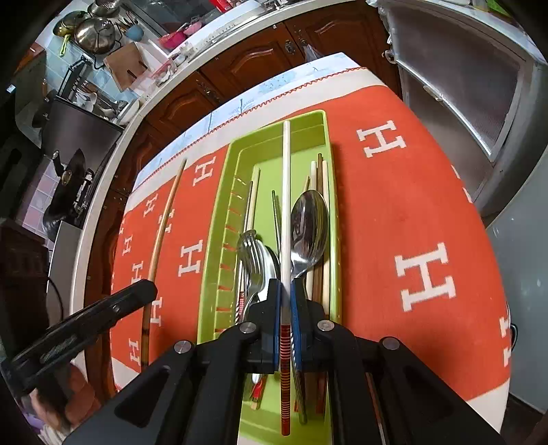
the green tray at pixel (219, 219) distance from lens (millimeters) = 199
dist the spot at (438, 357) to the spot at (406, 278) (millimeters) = 72
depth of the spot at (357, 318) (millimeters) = 150
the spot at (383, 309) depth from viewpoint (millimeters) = 143
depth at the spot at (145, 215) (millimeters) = 382
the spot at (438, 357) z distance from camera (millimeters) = 106
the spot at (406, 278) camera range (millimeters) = 142
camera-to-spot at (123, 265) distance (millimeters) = 371
